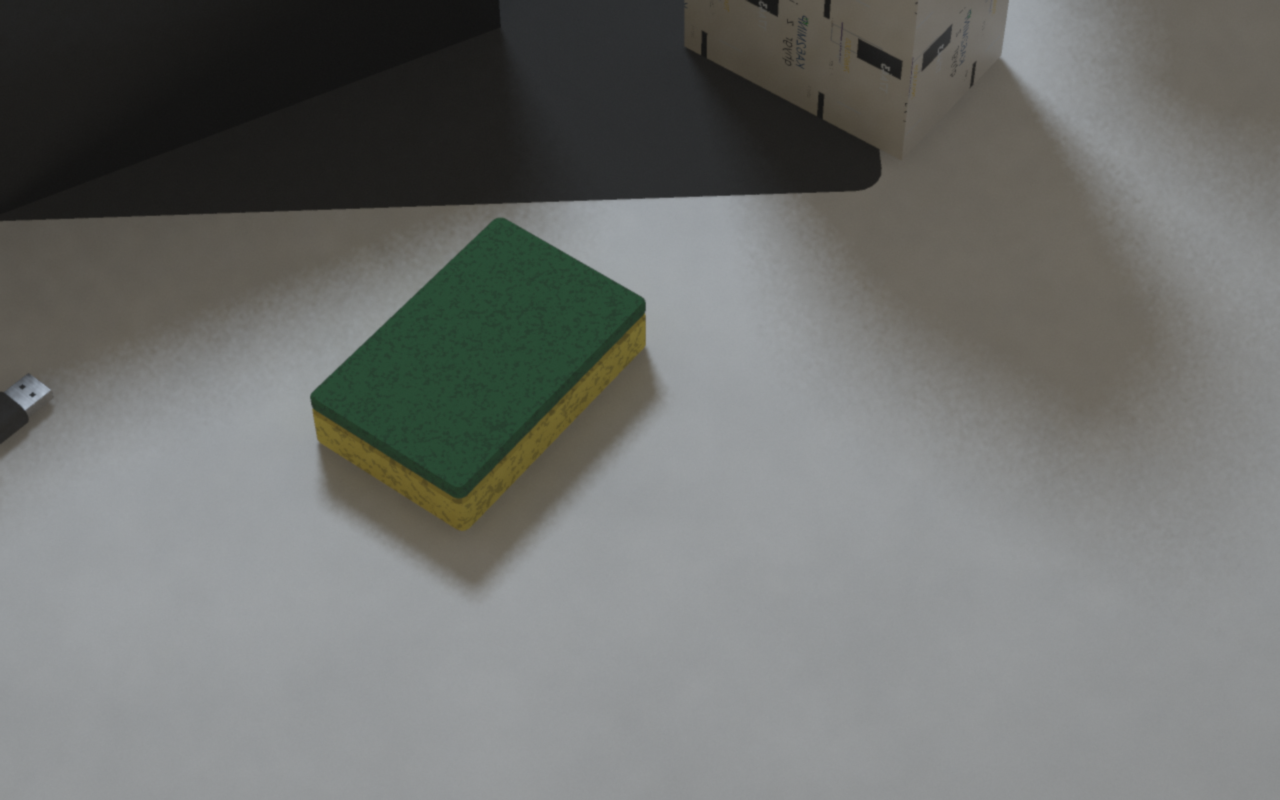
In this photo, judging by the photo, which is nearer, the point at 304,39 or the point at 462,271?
the point at 462,271

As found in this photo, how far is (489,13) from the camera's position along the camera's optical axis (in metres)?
1.02

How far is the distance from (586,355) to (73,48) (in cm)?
21.2

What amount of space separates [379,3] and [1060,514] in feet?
1.04

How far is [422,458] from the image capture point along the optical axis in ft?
2.85

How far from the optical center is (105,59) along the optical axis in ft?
3.08

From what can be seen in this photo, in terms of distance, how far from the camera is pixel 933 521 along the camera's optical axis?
2.894ft

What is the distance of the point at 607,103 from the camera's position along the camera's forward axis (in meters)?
1.00

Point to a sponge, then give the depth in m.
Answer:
[479, 372], 0.890 m

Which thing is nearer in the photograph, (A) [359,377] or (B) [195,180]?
(A) [359,377]

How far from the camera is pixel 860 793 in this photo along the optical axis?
81.9 centimetres

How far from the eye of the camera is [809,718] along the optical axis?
2.742 feet

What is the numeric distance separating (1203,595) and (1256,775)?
0.221 ft

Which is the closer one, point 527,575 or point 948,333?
point 527,575

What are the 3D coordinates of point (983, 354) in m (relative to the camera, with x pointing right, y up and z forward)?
(0.120, 0.016, 0.926)

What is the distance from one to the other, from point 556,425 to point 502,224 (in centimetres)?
8.0

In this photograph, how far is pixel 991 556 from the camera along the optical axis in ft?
2.87

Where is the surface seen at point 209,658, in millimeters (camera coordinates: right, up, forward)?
(-138, -83, 851)
